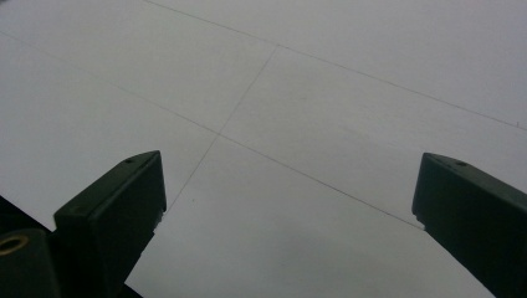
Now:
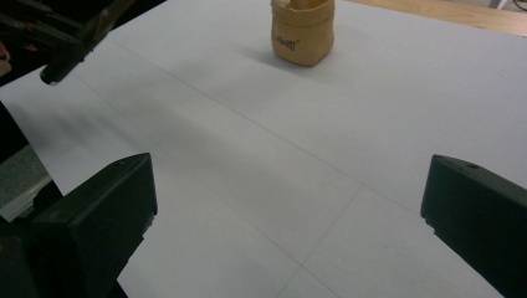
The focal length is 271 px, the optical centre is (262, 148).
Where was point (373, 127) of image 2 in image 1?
out of view
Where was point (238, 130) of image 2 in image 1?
[132, 14]
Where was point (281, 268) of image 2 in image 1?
[199, 143]
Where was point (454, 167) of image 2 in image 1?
on the gripper
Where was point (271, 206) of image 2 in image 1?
[181, 85]
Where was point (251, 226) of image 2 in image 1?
[161, 109]
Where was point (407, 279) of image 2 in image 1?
[327, 125]
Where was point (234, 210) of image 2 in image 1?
[139, 97]
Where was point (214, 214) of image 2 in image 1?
[115, 105]
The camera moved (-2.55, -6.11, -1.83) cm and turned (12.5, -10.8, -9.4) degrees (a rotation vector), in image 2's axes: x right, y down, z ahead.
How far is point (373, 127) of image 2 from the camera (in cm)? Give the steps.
Match in image 1: out of view, so can't triangulate
Depth by eye ~ 28.5 cm
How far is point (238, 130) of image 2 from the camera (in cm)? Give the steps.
Match in image 1: (132, 14)
Lens distortion: small
Without the rotation = (132, 14) rotated by (-12.5, 10.8, 9.4) degrees = (213, 74)
Shift in y = 74 - 130 = -56 px
Pixels from centre = 74 - 148 = -74 px
Depth = (focal length * move down - pixels from centre * move ahead) / shift = (271 * (-6.11) - (-74) * (-1.83)) / (-56) = (-1655.81 - 135.42) / (-56) = -1791.23 / (-56) = 32.0 cm
